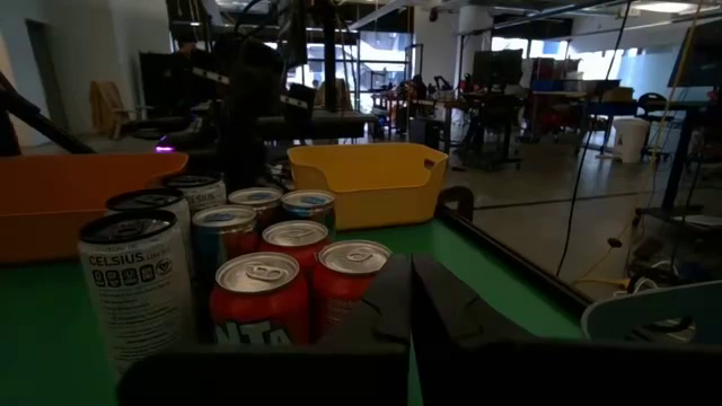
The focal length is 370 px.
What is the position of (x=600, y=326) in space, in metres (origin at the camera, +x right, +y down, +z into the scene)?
(0.146, 0.075, 0.223)

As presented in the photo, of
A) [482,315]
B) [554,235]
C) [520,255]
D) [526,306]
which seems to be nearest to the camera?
[482,315]

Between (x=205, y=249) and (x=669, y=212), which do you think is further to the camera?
(x=669, y=212)

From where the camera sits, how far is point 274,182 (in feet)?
2.47

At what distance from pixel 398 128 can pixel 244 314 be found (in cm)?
525.6

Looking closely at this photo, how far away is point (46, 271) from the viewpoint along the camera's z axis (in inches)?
17.70

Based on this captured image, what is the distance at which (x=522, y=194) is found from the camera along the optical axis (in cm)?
364.4

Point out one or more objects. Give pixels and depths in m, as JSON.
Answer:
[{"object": "red can", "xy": [260, 312], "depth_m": 0.223}, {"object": "dark can", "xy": [139, 296], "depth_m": 0.224}]

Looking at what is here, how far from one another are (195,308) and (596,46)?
21.123 ft

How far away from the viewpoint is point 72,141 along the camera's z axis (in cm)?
61.7

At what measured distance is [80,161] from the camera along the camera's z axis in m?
0.57

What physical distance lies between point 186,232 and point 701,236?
3297 mm

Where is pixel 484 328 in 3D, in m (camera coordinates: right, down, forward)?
(0.021, 0.021, 0.062)

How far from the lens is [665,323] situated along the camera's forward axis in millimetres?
242

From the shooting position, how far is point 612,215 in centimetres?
310.9

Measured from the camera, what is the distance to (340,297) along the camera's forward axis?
0.24 m

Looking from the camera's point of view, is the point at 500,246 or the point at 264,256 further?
the point at 500,246

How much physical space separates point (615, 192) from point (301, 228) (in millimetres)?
4303
